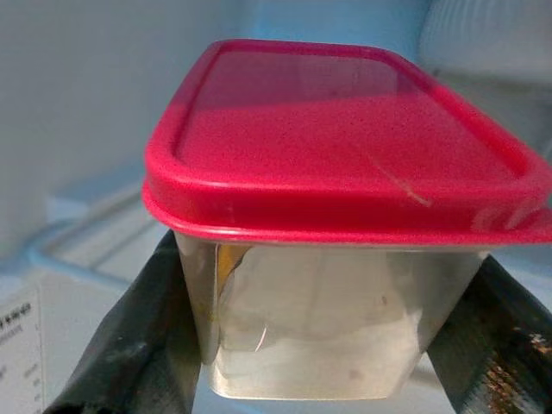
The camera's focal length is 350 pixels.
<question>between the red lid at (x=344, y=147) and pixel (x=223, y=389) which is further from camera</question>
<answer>I'd go with pixel (x=223, y=389).</answer>
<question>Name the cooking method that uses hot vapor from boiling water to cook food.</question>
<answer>Steaming</answer>
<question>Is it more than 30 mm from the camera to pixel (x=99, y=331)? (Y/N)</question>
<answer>Y</answer>
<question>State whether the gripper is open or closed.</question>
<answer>The gripper's fingers are apart, with a container between them, so it isn't fully closed.</answer>
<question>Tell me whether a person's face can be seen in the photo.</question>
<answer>No, there is no face in the photo.</answer>
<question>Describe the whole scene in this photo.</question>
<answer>A clear plastic container with a bright pinkish-red lid sits in the middle of the view, between two dark gripper fingers. Behind it is a blurry, pale interior that looks like the inside of a fridge, with a printed label at the lower left.</answer>
